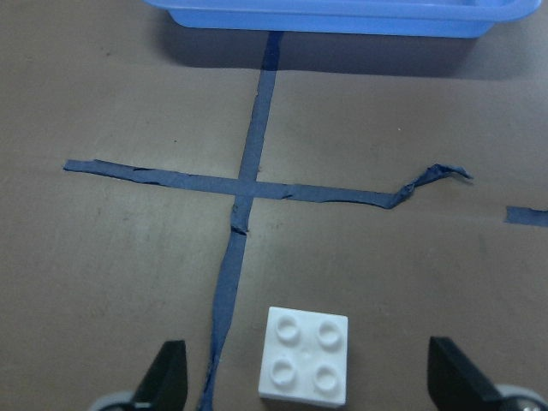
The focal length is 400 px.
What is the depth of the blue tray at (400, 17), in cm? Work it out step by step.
Real span ≈ 21.0 cm
Edge pixels: (174, 18), (517, 18)
Apparent span = 517 − 174 = 343 px
Distance = focal length × real span ÷ apparent span = 400 × 21.0 ÷ 343 = 24.5 cm
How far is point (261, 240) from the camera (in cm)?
19.6
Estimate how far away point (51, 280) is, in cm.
18.6
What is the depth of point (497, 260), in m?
0.19
